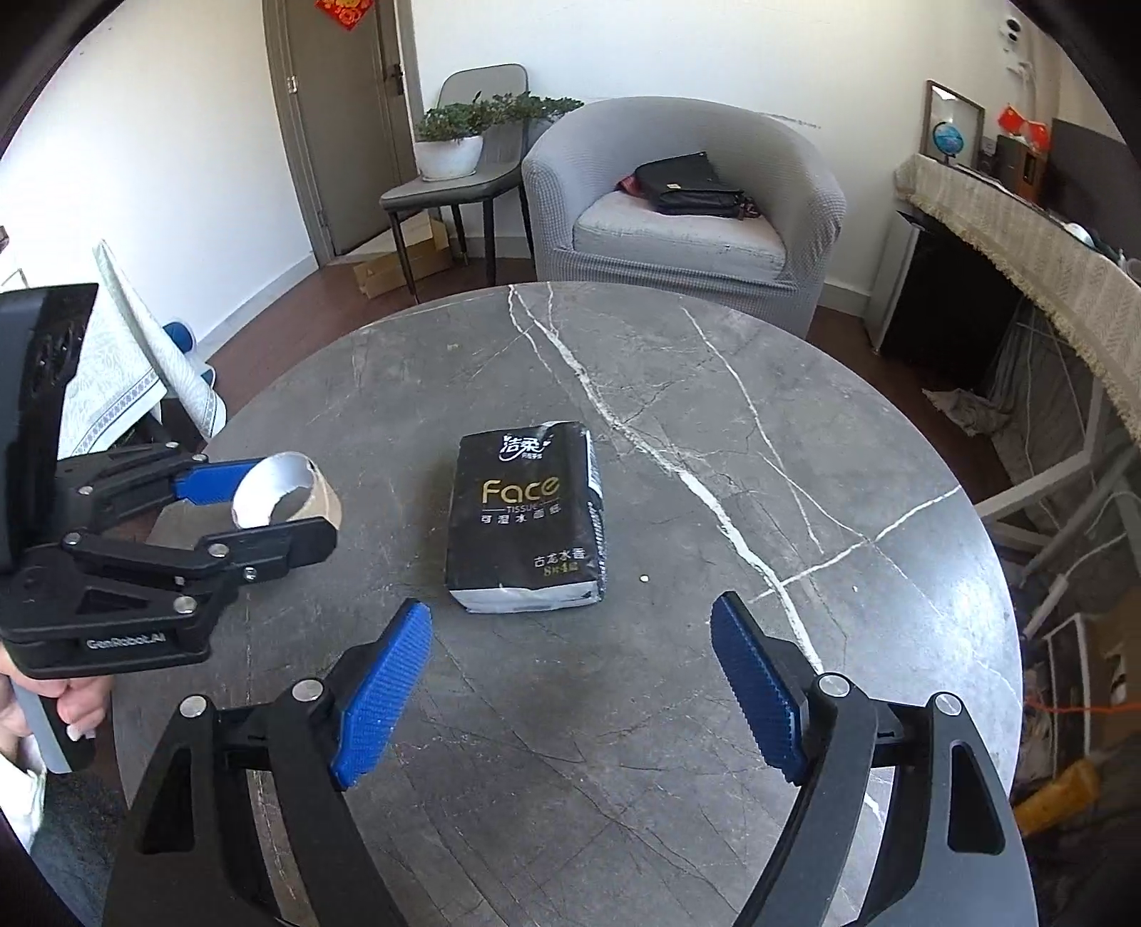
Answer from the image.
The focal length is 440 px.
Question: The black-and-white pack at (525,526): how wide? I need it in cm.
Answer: 5.5 centimetres.

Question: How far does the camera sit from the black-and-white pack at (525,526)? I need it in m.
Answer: 0.153 metres.

